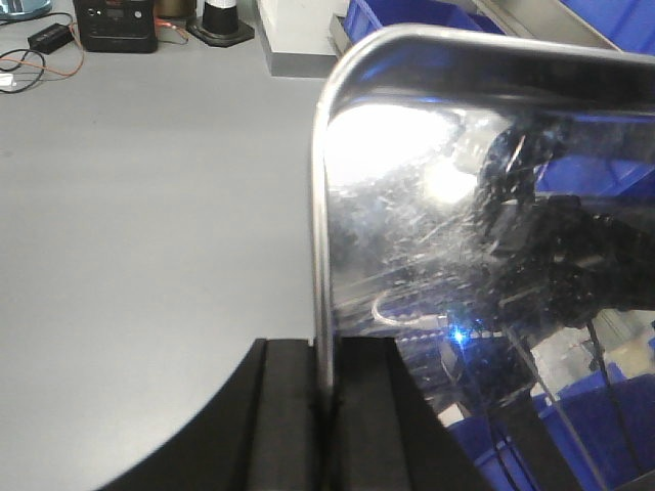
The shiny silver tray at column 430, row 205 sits 18 centimeters from the camera.
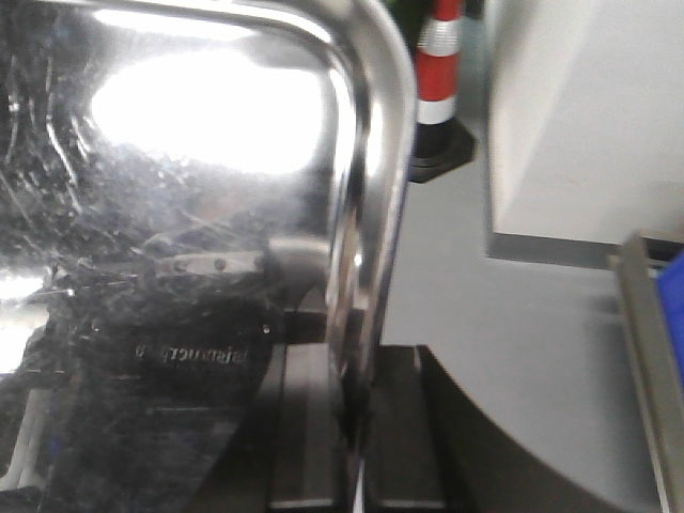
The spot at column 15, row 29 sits 15 centimeters from the camera.
